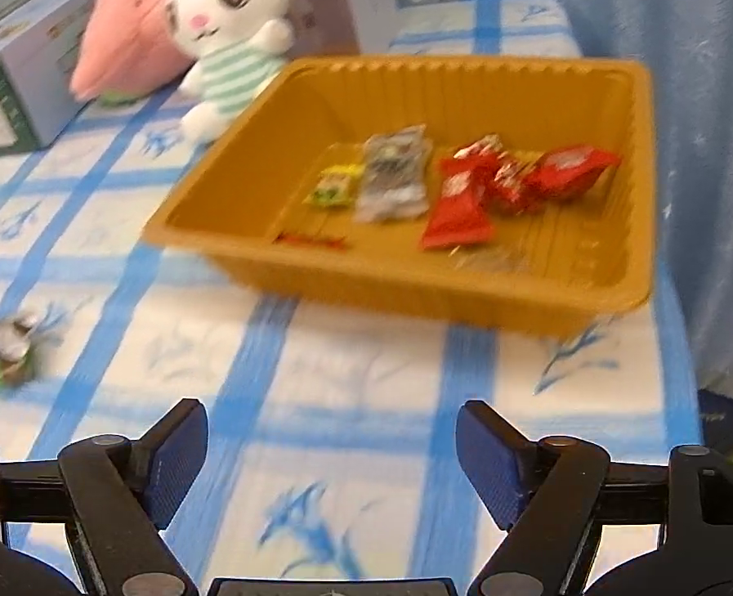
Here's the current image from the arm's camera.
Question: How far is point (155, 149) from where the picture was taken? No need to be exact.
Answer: 54 centimetres

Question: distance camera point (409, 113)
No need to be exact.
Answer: 44 centimetres

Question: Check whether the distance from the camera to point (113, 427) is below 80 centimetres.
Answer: yes

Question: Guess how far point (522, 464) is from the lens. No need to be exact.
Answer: 10 centimetres

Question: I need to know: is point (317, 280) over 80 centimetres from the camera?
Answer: no

